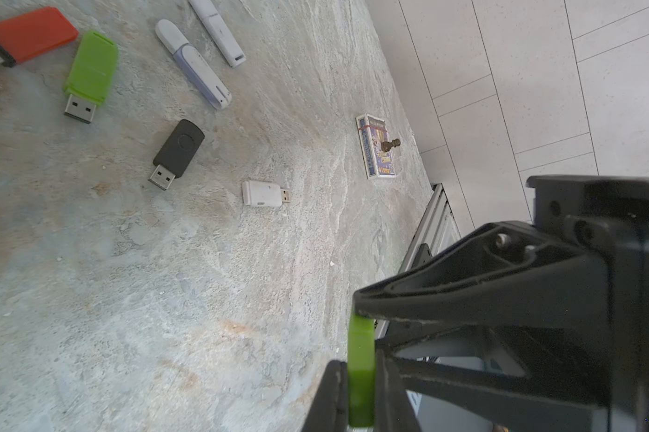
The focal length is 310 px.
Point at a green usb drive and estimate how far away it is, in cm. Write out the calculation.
Location: (87, 85)
Endpoints: (75, 118), (105, 37)
Apparent size = sqrt((105 - 75)^2 + (118 - 37)^2) = 86 px
Actual size: about 5.2 cm
Distance from the camera = focal length * actual size / apparent size = 310 * 5.2 / 86 = 18.7 cm
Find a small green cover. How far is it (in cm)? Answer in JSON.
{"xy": [360, 333], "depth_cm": 9.6}
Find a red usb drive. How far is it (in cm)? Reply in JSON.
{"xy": [22, 36], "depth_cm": 15.6}
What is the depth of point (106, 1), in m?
0.200
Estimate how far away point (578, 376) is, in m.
0.106
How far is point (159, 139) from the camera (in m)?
0.209
